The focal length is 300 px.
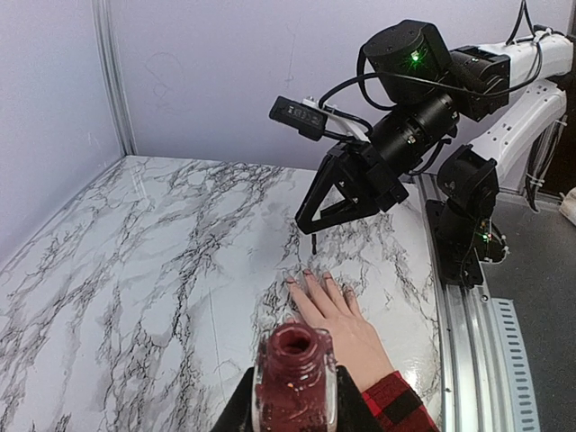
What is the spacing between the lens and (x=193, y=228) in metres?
0.472

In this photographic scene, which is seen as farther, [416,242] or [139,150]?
[139,150]

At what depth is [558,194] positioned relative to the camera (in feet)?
1.819

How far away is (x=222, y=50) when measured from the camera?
1.814ft

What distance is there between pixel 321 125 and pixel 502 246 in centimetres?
39.3

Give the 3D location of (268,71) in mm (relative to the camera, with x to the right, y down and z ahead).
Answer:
(-50, -304, 565)

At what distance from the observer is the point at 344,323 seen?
0.304 metres

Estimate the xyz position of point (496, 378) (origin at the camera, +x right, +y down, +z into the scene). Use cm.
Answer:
(23.6, 18.2, 26.7)

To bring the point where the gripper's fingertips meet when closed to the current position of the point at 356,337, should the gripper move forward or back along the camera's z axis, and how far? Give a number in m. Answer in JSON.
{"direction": "forward", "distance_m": 0.198}

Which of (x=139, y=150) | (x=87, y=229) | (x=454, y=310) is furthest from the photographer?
(x=139, y=150)

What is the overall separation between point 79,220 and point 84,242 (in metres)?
0.077

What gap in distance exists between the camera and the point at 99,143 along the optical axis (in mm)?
635

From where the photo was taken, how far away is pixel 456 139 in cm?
56.6

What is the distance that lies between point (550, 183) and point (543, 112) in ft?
1.166

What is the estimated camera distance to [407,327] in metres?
0.330

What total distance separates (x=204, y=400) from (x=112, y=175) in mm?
561

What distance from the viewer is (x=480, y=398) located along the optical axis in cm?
25.2

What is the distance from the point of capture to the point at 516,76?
0.253m

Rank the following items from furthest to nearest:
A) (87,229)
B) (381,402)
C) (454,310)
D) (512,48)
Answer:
1. (87,229)
2. (454,310)
3. (512,48)
4. (381,402)

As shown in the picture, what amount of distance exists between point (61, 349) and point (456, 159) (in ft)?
1.913

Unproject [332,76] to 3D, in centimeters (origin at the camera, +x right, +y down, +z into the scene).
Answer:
(7.6, -28.5, 54.6)

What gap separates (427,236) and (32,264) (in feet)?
2.230

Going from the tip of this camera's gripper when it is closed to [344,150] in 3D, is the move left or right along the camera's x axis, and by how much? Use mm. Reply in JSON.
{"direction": "right", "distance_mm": 47}

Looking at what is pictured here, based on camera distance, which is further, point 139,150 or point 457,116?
point 139,150

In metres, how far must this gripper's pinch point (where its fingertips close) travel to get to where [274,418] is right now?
0.031

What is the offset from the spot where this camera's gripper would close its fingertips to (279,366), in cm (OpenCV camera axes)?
(-0.4, -2.1, -3.1)
